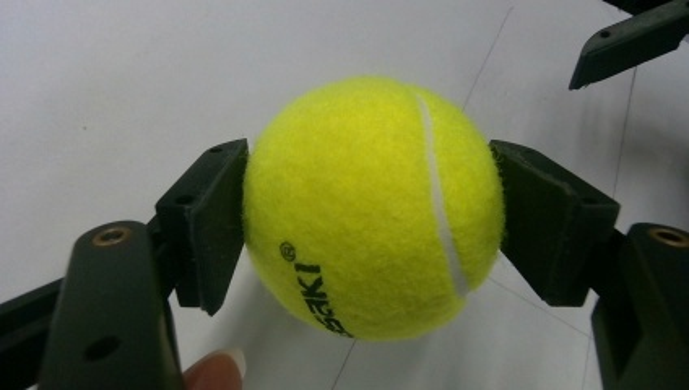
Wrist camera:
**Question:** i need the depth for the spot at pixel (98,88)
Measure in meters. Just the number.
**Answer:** 0.151

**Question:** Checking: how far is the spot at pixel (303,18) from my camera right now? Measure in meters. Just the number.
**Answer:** 0.195

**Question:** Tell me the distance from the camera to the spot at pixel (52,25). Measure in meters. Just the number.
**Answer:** 0.158

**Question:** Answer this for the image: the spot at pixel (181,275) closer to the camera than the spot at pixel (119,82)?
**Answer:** Yep

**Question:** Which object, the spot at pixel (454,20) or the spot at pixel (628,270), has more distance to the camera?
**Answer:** spot at pixel (454,20)

